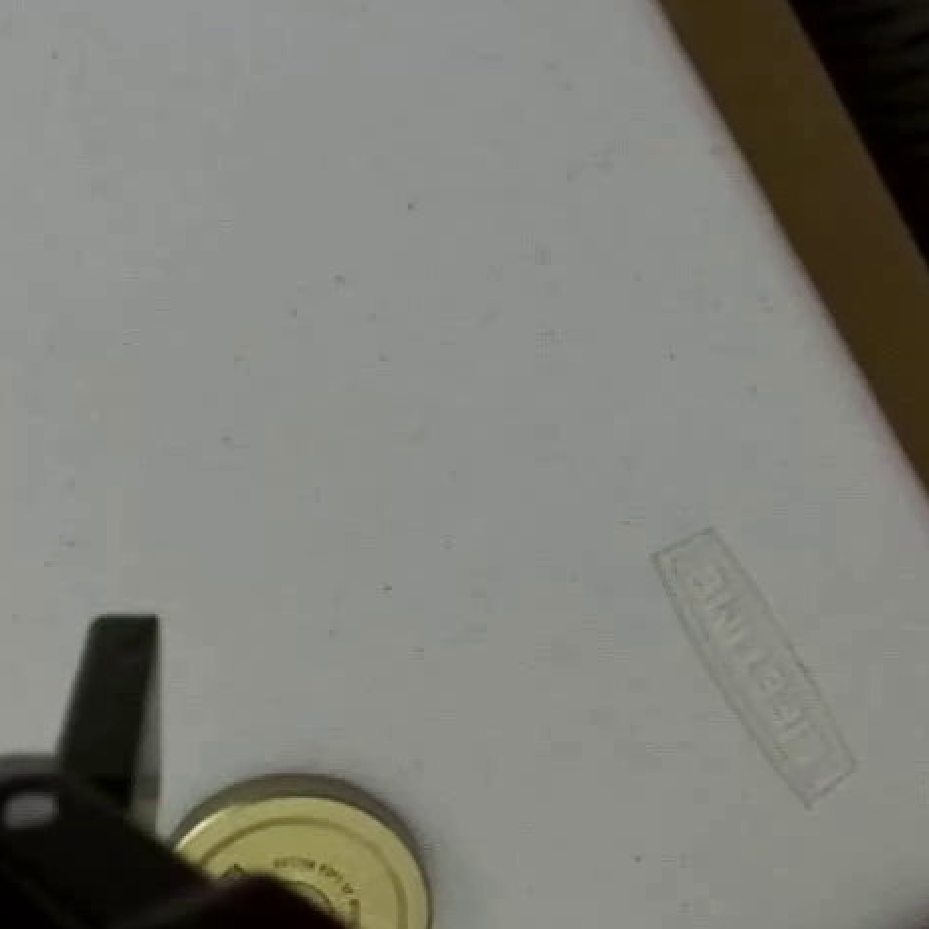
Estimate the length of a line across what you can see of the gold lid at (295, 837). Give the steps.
Actual size ≈ 5.6 cm
Opposite edges: (210, 798), (429, 899)
Apparent size = √((429 - 210)² + (899 - 798)²) = 241 px
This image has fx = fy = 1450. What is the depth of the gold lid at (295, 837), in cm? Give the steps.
Distance = focal length · actual size / apparent size = 1450 · 5.6 / 241 = 33.7 cm
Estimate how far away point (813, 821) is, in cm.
35.0
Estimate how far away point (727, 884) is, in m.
0.35
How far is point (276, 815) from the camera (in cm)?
32.8
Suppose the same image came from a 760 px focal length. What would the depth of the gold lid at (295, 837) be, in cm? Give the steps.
Distance = focal length · actual size / apparent size = 760 · 5.6 / 241 = 17.7 cm
